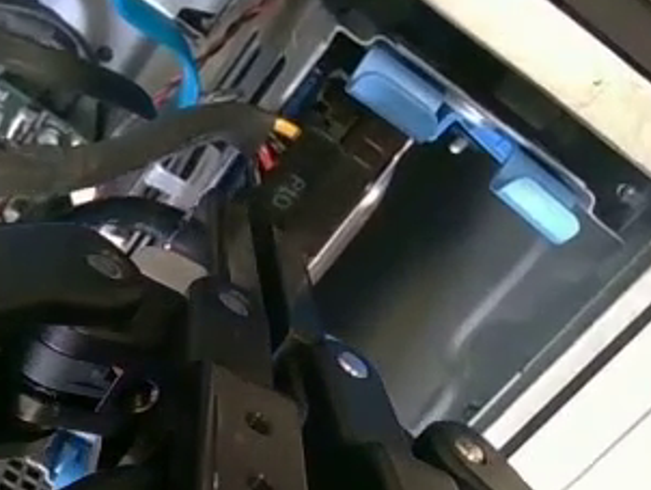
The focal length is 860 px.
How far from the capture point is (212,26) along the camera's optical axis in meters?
0.197

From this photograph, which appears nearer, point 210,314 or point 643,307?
point 210,314

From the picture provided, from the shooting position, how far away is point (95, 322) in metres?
0.103

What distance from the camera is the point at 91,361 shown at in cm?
10.4

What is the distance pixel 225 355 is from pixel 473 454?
0.038m

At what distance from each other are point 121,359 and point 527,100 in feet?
0.279

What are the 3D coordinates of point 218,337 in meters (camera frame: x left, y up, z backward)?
(0.014, -0.012, -0.109)

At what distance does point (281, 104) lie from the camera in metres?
0.156

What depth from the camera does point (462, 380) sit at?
188 millimetres

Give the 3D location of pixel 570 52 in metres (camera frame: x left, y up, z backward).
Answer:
(-0.037, 0.029, -0.138)

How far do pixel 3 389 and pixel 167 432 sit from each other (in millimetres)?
23

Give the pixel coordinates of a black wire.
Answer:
(42,162)

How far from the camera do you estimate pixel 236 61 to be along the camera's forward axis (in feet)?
0.616

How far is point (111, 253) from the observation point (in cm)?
11.4

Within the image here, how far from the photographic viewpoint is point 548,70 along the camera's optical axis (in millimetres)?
138

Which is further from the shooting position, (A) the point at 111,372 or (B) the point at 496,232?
(B) the point at 496,232

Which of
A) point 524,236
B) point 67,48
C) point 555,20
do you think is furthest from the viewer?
point 67,48
